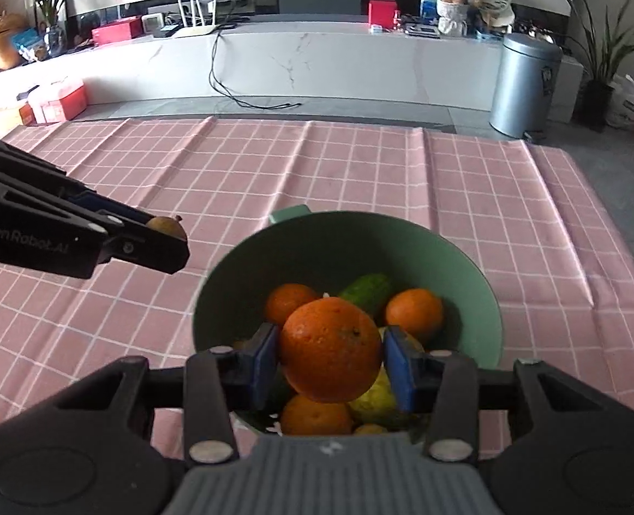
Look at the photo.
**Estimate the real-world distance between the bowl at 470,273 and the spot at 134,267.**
around 323 millimetres

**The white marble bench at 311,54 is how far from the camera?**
around 1612 millimetres

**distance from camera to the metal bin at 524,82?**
around 1311 millimetres

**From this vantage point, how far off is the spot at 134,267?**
around 398 millimetres

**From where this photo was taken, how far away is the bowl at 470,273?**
around 278 millimetres

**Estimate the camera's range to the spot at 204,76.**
around 1730 millimetres

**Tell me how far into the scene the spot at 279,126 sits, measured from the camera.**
around 623 millimetres

